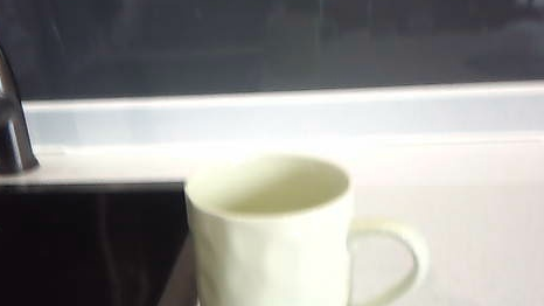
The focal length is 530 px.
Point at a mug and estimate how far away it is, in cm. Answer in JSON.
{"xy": [274, 229], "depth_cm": 24.2}
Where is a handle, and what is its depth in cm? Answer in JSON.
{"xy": [363, 228], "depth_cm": 26.1}
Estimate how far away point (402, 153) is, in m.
0.56
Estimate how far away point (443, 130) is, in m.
0.59
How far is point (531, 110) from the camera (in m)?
0.58
